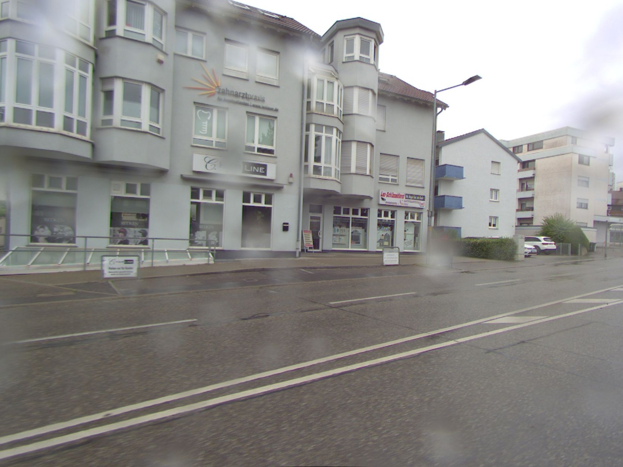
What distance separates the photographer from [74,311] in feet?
45.8

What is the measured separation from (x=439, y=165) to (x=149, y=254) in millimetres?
27345

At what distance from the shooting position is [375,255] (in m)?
19.2

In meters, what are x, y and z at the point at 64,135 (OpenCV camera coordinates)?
(-7.74, -2.96, 12.28)

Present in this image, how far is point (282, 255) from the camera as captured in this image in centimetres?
1679

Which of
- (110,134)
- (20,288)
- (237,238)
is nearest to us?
(20,288)

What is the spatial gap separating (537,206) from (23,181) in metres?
56.4

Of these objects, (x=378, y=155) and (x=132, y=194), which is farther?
(x=378, y=155)

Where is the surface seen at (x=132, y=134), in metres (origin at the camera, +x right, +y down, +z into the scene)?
(-6.24, -3.31, 13.58)

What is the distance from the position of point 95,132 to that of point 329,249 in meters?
11.9

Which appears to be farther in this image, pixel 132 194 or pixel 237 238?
pixel 237 238

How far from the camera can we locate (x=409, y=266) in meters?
15.9

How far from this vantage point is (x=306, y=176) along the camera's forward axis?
1848cm

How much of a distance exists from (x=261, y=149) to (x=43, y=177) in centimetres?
936

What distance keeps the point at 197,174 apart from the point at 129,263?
5292 millimetres

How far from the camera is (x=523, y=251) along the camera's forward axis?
29328mm

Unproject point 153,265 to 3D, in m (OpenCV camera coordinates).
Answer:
(-5.19, 1.03, 12.82)

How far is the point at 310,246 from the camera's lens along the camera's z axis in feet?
70.3

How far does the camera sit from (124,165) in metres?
14.4

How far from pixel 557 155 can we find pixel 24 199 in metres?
56.4

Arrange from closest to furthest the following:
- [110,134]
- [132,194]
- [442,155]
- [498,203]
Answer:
1. [110,134]
2. [132,194]
3. [442,155]
4. [498,203]

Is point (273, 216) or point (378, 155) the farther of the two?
point (378, 155)

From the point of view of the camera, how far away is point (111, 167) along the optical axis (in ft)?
47.2
